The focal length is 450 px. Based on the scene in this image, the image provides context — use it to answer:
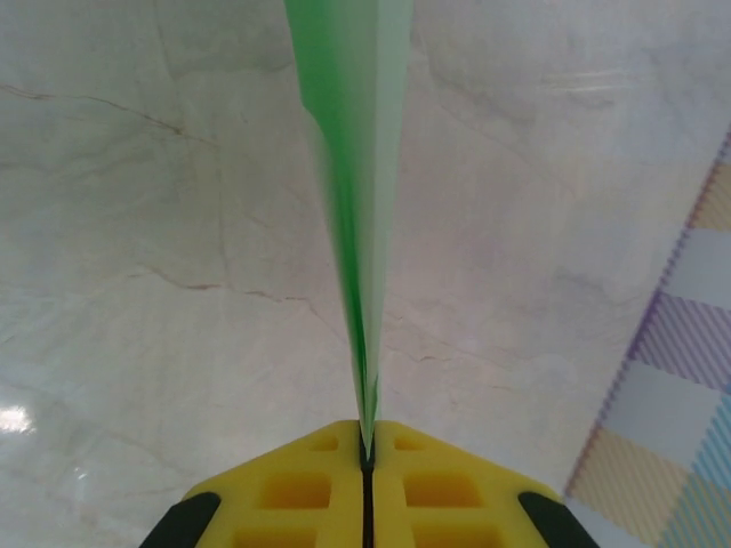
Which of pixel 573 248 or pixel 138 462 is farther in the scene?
pixel 573 248

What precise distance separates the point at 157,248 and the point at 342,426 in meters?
0.097

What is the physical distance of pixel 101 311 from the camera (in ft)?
0.468

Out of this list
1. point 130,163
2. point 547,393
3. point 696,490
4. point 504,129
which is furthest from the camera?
point 696,490

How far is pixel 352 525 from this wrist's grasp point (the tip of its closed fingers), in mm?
36

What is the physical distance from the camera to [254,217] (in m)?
0.167

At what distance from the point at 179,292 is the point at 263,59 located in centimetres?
8.6

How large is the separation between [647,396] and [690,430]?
1.99 inches

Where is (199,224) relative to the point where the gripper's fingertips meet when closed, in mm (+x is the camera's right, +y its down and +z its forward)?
(-57, -53, 62)

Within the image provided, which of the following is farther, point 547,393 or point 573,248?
point 547,393

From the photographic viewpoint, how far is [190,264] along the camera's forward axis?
15.7cm

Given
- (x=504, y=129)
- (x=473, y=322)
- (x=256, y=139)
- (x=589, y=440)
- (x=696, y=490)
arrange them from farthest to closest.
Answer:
(x=589, y=440)
(x=696, y=490)
(x=473, y=322)
(x=504, y=129)
(x=256, y=139)

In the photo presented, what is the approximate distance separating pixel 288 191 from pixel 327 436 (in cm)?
11.2

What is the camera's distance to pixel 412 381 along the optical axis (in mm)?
252

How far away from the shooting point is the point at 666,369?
505mm

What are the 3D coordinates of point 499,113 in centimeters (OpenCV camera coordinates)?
(7.4, -8.6, 23.8)

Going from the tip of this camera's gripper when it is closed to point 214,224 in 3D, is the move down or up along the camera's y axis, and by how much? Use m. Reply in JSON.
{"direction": "up", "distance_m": 0.053}

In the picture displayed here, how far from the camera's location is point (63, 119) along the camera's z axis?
124 mm

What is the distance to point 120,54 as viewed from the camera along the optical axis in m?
0.128

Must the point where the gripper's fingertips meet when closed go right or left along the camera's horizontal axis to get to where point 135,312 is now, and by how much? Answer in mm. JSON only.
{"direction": "left", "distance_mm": 77}

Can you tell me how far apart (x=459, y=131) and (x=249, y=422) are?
0.168m

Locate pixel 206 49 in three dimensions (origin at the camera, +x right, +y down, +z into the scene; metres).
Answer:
(-0.049, -0.072, 0.141)

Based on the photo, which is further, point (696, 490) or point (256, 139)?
point (696, 490)

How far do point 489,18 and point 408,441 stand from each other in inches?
8.32

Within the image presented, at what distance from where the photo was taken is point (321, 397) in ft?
0.697

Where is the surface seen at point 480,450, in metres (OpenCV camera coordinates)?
(0.087, 0.126, 0.322)

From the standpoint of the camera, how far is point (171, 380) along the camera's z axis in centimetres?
16.4
